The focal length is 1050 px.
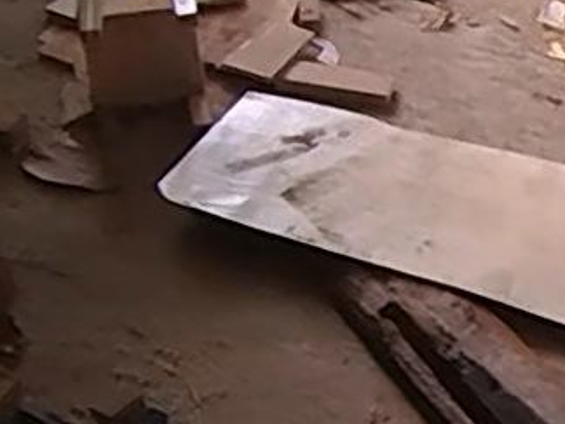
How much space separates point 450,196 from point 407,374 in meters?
0.25

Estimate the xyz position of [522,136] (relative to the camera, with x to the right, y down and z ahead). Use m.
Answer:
(0.297, -0.093, 1.292)

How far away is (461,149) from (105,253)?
0.43m

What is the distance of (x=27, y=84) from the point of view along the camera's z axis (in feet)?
4.55

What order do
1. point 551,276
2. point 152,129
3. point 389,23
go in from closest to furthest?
point 551,276
point 152,129
point 389,23

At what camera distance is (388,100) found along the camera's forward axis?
1360mm

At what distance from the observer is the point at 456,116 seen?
4.351 feet

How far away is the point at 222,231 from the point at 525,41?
607mm

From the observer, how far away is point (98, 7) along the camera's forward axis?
1.25 metres

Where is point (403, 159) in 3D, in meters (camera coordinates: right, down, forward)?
(0.141, -0.061, 1.220)

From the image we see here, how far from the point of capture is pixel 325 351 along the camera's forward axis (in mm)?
1031

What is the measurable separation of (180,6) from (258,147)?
184mm

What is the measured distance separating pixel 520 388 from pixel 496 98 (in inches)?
20.95

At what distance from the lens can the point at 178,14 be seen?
1.24 meters

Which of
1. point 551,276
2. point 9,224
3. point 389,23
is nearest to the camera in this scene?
point 551,276

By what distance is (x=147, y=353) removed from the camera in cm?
104.3

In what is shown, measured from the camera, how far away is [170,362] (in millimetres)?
1036

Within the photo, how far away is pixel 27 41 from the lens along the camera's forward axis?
4.849 ft

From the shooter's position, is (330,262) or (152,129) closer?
(330,262)

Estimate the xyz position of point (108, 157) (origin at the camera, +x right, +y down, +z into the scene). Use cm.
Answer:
(-20.7, -6.4, 129.3)

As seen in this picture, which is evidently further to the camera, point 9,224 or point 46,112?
point 46,112

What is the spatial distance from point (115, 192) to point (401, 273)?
370 millimetres

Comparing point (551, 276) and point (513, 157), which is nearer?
point (551, 276)
